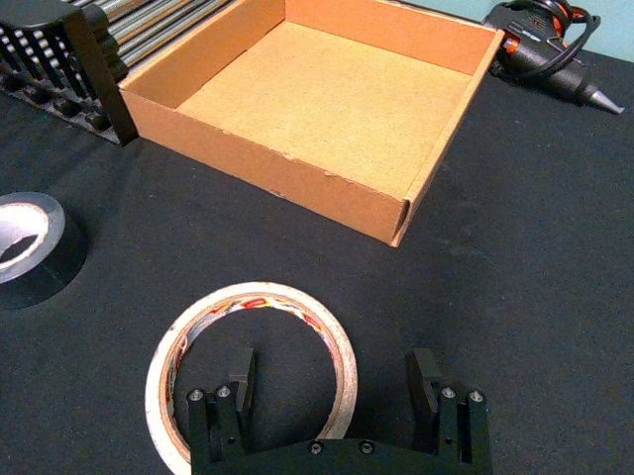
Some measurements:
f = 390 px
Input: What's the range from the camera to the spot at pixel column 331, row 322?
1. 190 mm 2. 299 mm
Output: 1.
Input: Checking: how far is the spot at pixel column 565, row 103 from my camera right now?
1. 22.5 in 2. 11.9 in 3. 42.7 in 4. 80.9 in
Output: 2.
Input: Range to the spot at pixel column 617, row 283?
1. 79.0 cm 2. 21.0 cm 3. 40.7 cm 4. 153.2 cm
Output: 2.
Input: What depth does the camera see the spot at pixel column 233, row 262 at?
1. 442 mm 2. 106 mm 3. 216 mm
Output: 3.
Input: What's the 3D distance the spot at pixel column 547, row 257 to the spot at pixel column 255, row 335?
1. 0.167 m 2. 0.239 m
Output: 1.
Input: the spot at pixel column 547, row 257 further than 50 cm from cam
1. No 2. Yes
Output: 1.
